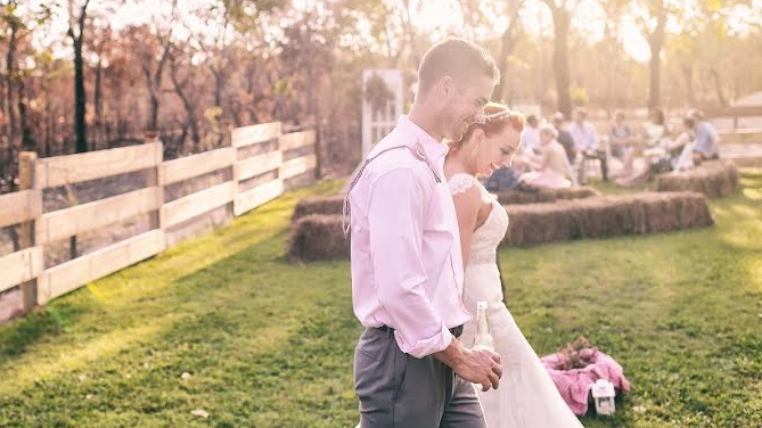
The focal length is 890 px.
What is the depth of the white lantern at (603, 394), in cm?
498.8
